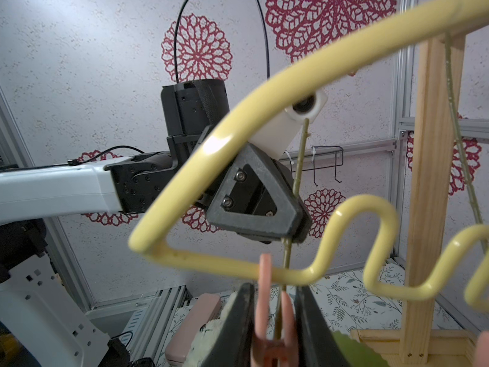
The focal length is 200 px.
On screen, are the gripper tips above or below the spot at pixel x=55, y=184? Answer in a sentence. The gripper tips appear below the spot at pixel x=55, y=184 in the image.
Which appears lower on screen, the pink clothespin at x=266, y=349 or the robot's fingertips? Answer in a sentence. In the photo, the pink clothespin at x=266, y=349 appears lower than the robot's fingertips.
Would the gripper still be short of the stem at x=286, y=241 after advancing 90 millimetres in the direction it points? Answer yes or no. no
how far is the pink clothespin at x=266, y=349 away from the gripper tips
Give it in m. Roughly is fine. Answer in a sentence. The pink clothespin at x=266, y=349 lies roughly 0.02 metres from the fingertips.
